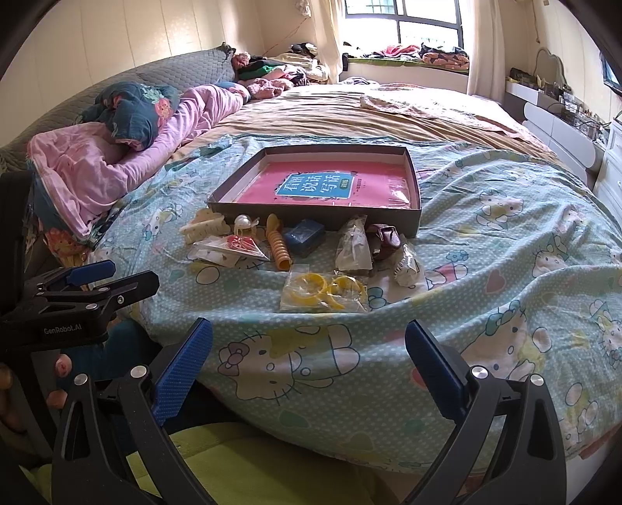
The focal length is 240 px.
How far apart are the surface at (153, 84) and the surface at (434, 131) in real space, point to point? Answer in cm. ~173.4 centimeters
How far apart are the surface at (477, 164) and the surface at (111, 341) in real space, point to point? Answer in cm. ~72.2 centimeters
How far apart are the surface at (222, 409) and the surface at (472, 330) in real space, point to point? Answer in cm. ~28.4 centimeters
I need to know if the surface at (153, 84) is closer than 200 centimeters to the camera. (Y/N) Y
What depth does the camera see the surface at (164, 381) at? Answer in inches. ~2.6 inches
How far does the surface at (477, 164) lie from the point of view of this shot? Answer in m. ~0.379 meters
